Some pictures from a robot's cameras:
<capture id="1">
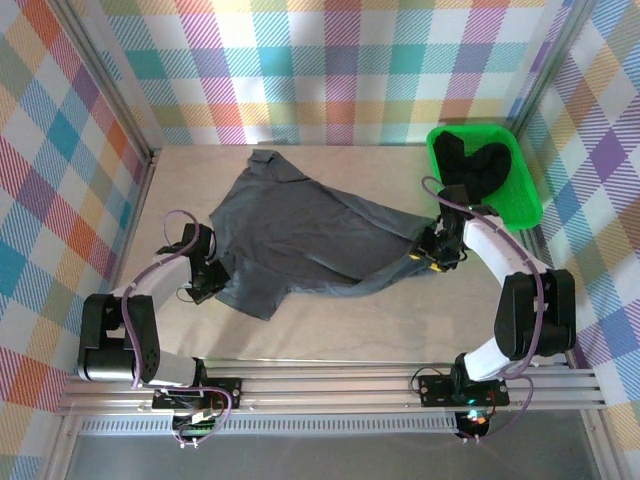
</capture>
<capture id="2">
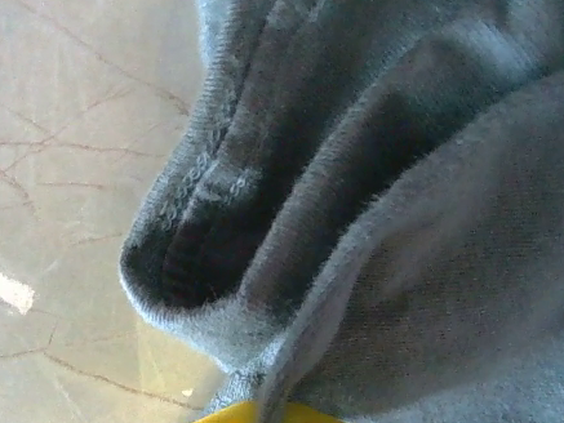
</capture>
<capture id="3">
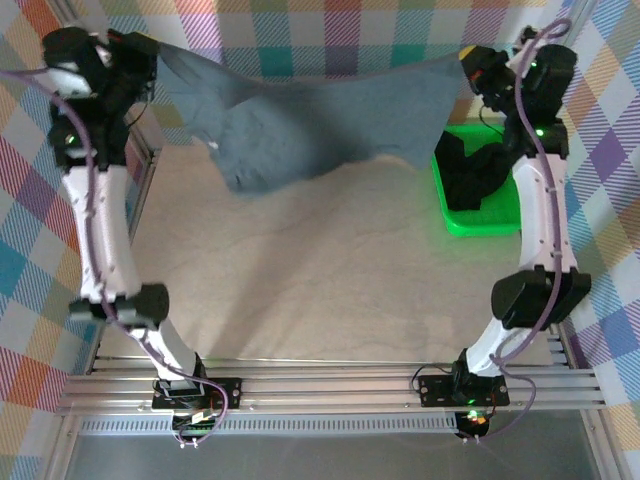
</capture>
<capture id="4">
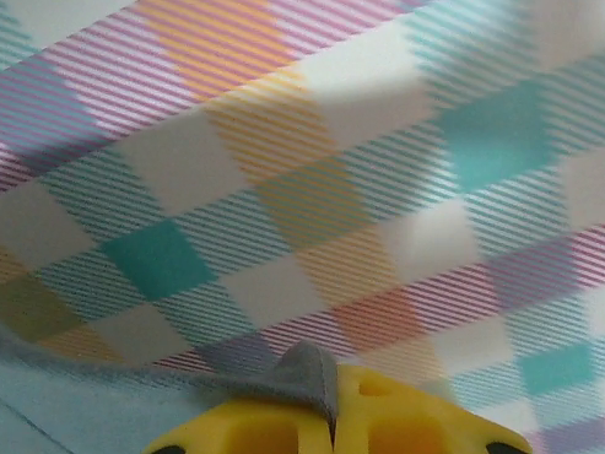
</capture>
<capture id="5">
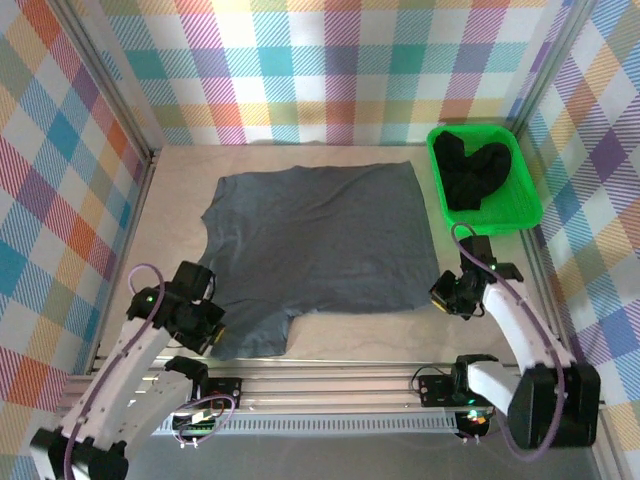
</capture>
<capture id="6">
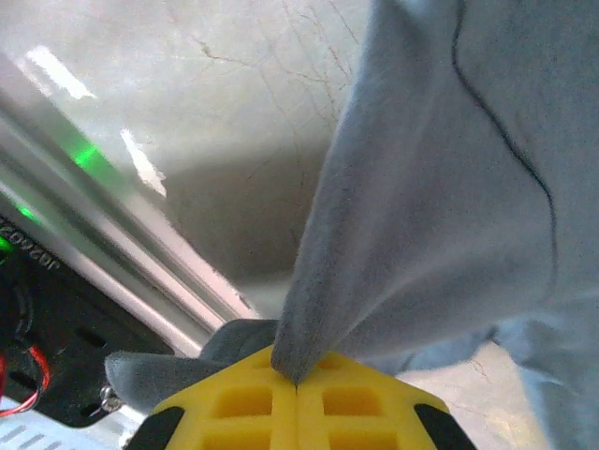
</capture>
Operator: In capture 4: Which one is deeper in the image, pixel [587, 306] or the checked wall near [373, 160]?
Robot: It would be pixel [587, 306].
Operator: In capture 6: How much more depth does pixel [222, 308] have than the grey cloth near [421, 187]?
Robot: Looks like 29 millimetres.
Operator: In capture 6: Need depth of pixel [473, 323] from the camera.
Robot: 203 millimetres, roughly.
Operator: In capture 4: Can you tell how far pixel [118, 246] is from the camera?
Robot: Estimated at 497 millimetres.
